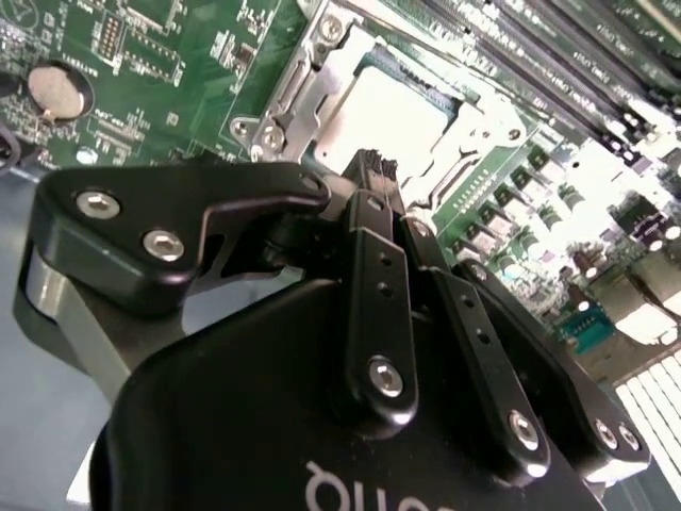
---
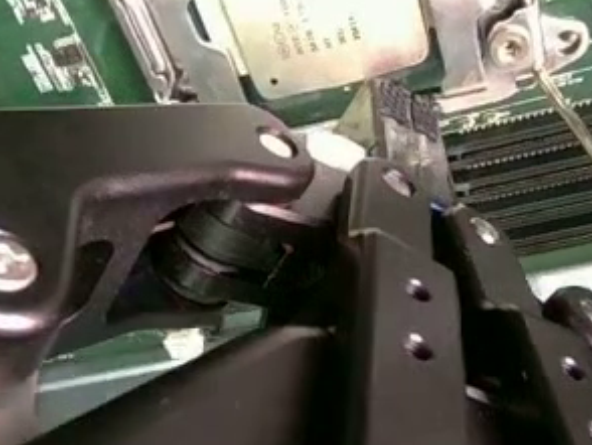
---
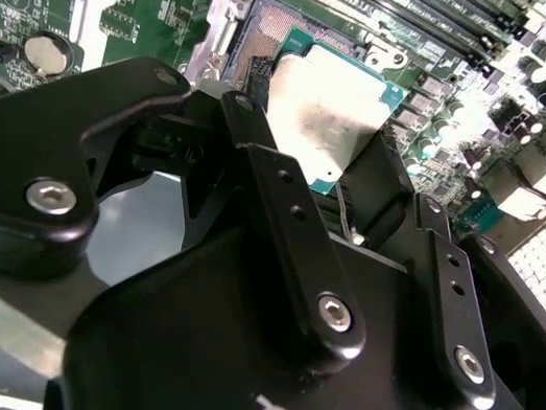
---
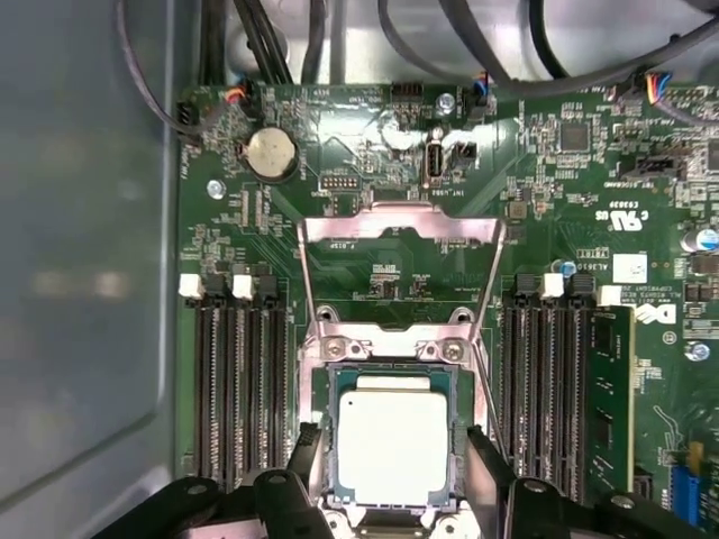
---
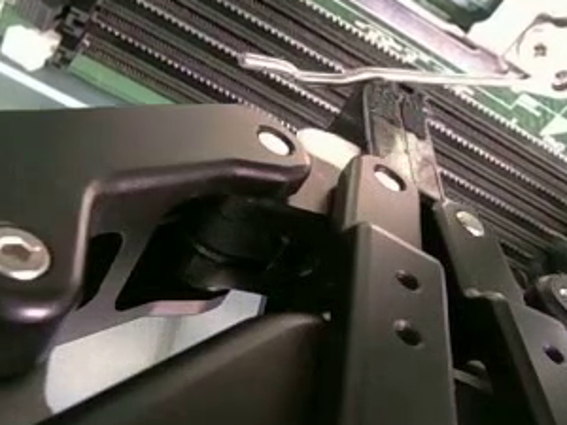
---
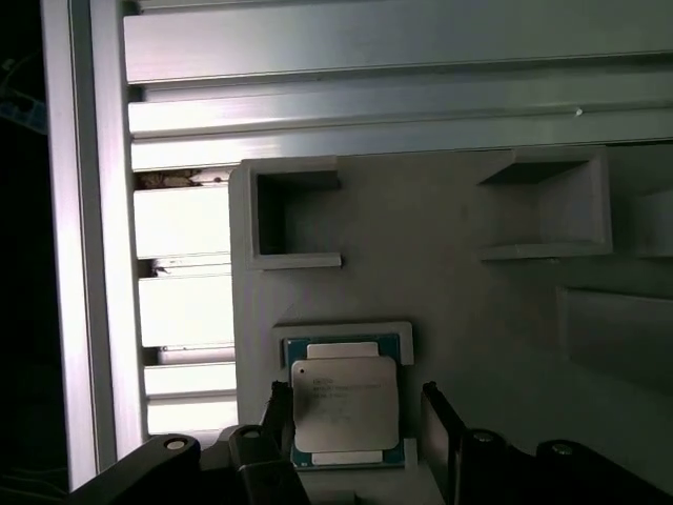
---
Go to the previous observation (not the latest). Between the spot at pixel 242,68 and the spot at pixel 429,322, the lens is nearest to the spot at pixel 429,322.
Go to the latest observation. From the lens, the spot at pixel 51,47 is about 7.4 inches away.
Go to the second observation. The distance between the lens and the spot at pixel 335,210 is 4.9 inches.
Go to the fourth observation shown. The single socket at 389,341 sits 7.0 inches from the camera.
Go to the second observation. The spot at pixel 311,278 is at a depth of 4.8 inches.
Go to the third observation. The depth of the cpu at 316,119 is 5.9 inches.
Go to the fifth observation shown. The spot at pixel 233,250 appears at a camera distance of 4.6 inches.
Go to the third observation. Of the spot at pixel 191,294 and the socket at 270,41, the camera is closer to the spot at pixel 191,294.
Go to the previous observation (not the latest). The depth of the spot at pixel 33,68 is 6.7 inches.
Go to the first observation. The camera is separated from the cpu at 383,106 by 6.3 inches.
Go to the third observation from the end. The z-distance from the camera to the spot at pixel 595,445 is 6.7 inches.
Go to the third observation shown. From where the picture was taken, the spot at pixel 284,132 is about 6.1 inches away.
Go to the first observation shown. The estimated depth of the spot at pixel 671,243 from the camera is 7.8 inches.
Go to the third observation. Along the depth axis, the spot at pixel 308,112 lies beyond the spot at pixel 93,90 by 2.3 inches.
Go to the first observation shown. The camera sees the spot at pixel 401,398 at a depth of 2.6 inches.
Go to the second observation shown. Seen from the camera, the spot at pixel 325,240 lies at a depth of 4.7 inches.
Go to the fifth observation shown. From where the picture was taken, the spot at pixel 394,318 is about 3.6 inches away.
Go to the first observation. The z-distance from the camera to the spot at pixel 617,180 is 7.2 inches.
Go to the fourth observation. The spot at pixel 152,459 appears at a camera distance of 6.9 inches.
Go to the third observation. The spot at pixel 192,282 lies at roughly 2.7 inches from the camera.
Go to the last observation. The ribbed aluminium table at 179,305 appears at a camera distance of 7.4 inches.
